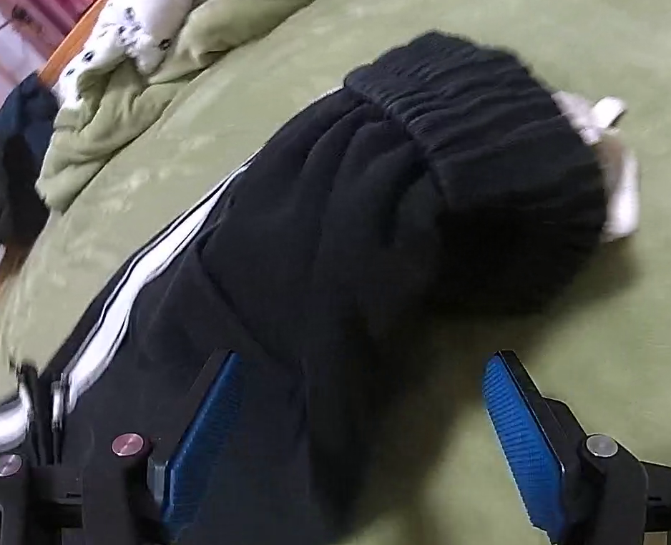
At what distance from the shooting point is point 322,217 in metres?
0.134

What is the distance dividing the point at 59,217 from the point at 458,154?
0.989 meters

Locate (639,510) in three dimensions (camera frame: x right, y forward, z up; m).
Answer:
(0.049, 0.053, -0.041)

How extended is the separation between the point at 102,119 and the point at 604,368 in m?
0.812

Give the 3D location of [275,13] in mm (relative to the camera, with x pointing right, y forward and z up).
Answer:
(-93, 556, 371)

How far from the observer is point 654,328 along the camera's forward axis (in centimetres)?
12.2

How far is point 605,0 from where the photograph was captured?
0.213 metres

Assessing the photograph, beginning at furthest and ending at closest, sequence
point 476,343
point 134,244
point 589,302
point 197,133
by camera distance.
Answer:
point 197,133
point 134,244
point 476,343
point 589,302

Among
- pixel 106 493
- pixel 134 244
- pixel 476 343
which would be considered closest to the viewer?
pixel 106 493

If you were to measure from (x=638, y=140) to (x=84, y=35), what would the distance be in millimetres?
1114

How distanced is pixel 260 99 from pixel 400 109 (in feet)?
1.156

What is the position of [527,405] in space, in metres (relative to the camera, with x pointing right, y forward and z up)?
(0.041, 0.087, -0.030)

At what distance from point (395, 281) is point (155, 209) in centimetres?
39.6

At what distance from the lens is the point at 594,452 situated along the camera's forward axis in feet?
0.224

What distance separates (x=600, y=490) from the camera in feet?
0.198

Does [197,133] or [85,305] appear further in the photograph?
[197,133]

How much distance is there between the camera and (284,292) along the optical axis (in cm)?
14.3

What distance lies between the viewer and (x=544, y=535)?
0.112 meters

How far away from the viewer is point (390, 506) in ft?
0.492

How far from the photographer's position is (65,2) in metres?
1.708

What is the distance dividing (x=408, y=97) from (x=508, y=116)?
32 millimetres

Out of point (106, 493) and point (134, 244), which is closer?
point (106, 493)
